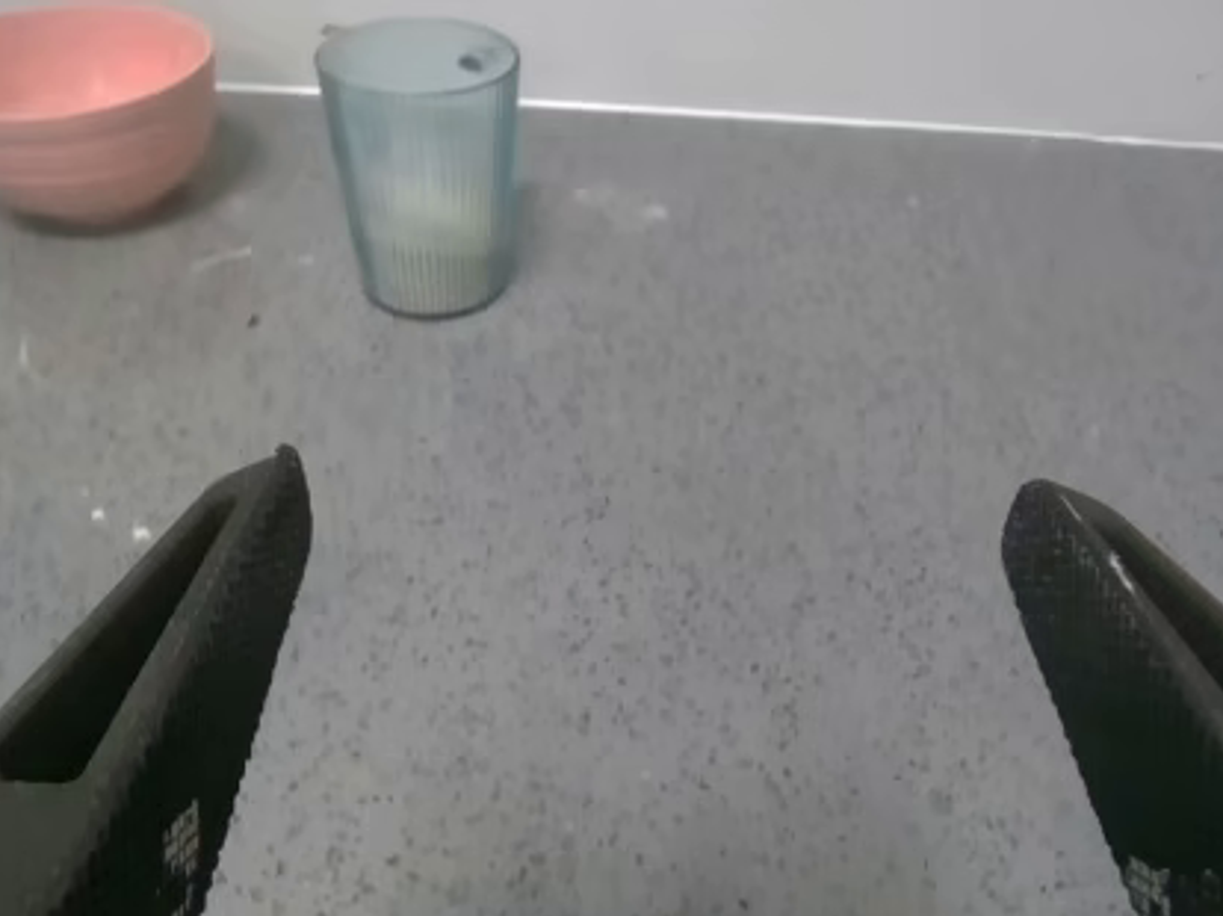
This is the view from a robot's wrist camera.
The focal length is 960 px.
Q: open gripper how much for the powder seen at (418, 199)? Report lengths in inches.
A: In reality, the powder seen at (418, 199) is 2.5 in wide.
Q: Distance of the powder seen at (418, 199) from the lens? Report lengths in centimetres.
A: From where the picture was taken, the powder seen at (418, 199) is about 40.4 cm away.
